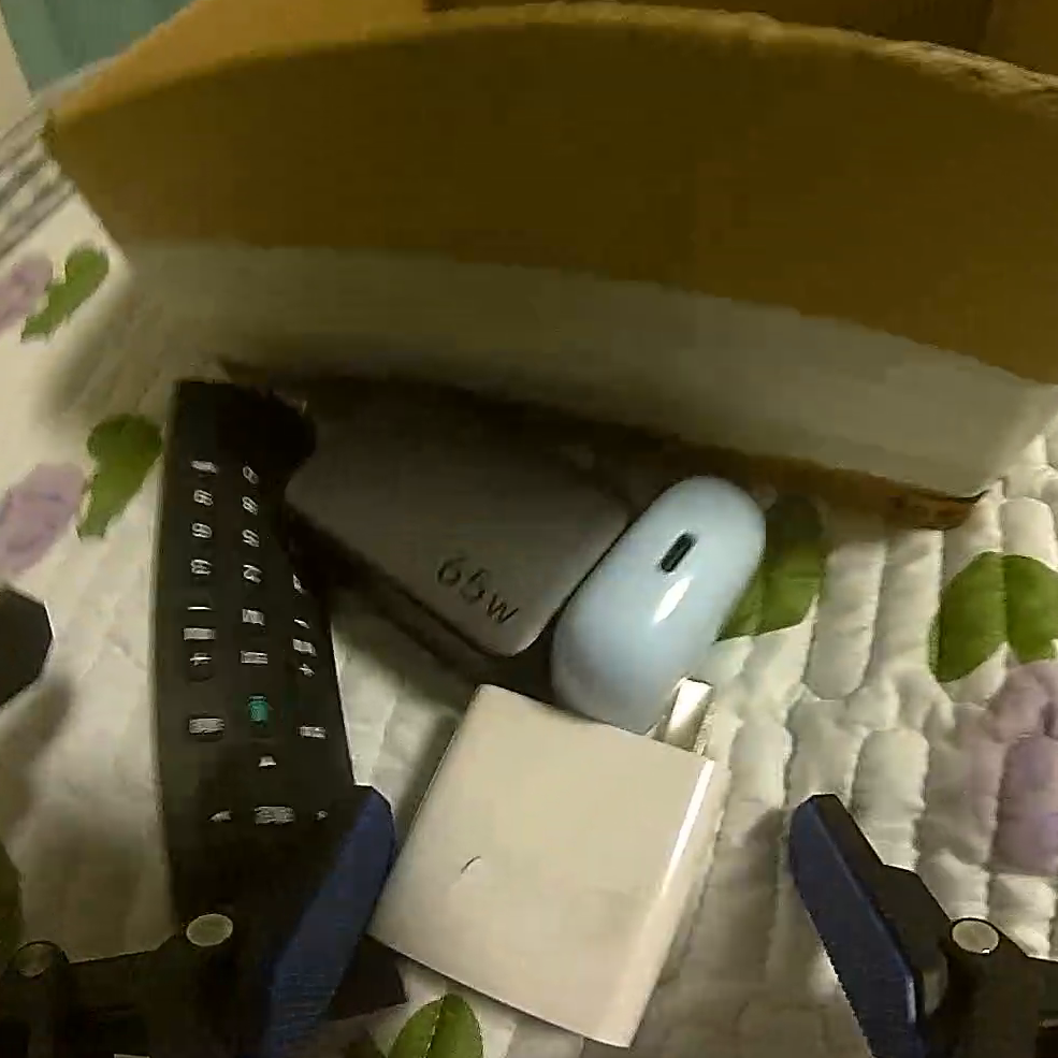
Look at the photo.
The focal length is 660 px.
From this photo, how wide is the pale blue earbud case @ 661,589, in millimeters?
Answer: I'd estimate 23 mm.
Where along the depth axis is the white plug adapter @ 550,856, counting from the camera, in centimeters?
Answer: It's 10.2 cm away.
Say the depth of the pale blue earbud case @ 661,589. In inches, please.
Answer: 4.0 in or so.
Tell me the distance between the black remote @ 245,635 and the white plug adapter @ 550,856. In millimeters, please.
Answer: About 73 mm, straight-line.
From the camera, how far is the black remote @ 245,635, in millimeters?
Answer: It's about 119 mm away.
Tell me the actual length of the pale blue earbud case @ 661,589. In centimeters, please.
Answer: Around 4.8 cm, longest side.
